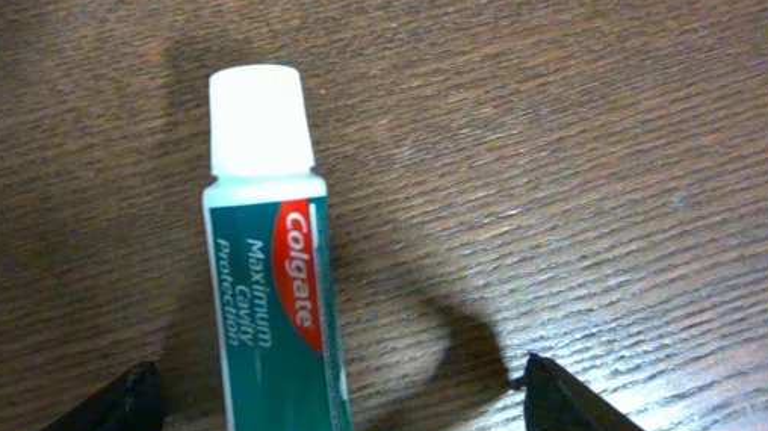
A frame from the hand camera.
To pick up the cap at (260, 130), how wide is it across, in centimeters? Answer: Around 1.6 cm, I'd say.
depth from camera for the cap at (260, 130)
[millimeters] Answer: About 82 mm.
